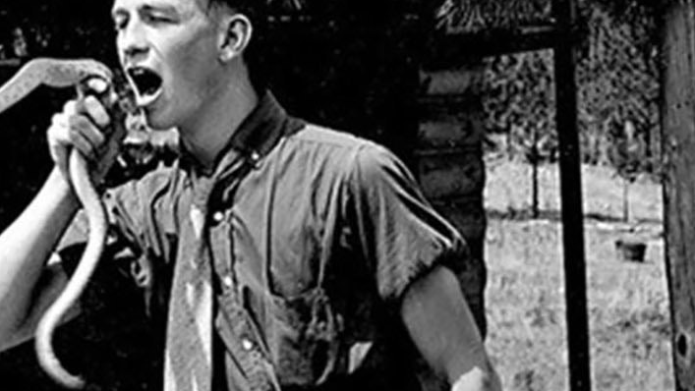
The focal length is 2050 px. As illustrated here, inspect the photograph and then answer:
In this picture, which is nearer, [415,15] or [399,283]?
[399,283]

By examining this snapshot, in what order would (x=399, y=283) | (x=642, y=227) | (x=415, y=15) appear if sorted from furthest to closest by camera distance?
(x=642, y=227) > (x=415, y=15) > (x=399, y=283)

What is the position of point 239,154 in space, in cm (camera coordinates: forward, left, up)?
(318, 17, 6)

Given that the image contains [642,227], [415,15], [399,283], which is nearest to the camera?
[399,283]

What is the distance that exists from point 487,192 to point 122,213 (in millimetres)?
27529

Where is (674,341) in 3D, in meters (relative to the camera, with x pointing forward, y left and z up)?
(5.08, -0.82, -0.36)

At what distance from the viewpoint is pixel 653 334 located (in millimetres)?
17444

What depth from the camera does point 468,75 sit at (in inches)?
290

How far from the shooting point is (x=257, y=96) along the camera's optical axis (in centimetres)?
326

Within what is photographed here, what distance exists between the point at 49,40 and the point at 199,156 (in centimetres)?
306

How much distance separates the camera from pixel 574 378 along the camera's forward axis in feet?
21.0

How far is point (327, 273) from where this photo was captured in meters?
3.09

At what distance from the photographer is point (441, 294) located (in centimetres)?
307

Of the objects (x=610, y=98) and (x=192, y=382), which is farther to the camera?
(x=610, y=98)

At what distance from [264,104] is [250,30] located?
0.44ft

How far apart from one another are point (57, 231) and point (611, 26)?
11.6 ft

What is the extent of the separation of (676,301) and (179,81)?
2.27m

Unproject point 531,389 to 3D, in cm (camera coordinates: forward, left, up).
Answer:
(1458, -132, -139)

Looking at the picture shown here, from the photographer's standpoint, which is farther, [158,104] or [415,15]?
[415,15]

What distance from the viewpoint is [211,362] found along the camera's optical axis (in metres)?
3.19

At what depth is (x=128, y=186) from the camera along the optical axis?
11.2ft

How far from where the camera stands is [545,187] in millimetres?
31374

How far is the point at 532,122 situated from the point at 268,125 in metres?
24.9
